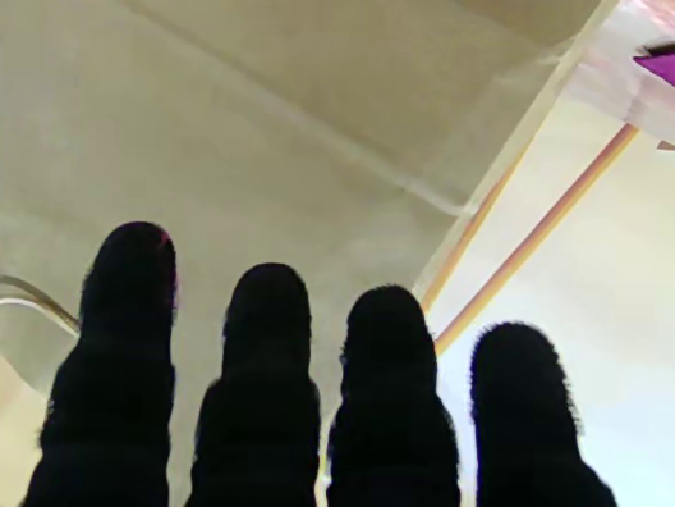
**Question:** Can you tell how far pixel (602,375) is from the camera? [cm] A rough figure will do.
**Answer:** The depth is 63 cm.

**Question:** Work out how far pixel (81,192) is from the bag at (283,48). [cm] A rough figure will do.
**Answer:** About 9 cm apart.

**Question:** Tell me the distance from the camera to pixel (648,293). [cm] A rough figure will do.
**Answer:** The depth is 63 cm.

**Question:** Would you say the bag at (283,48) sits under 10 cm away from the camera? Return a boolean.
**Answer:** False

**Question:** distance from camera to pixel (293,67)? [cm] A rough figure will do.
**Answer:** About 24 cm from the camera.

